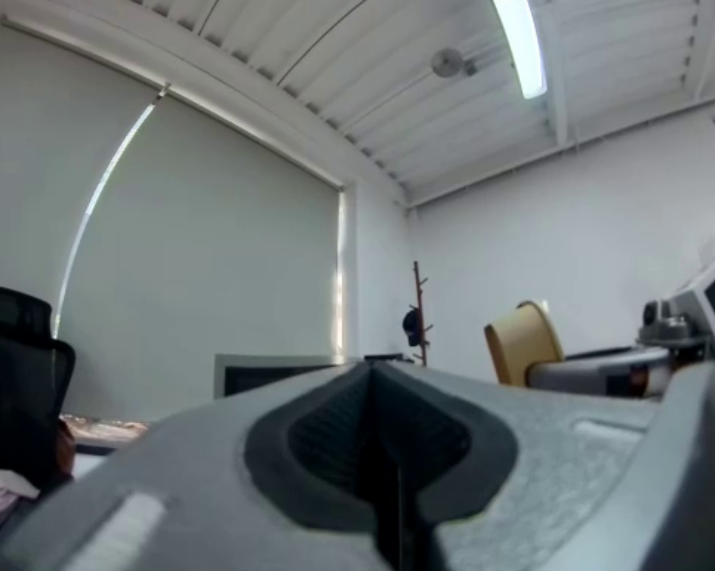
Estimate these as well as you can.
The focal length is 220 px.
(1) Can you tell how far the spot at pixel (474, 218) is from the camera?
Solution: 2.14 m
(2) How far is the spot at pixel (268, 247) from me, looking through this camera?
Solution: 1.42 m
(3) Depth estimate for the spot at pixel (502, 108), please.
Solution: 1.35 m
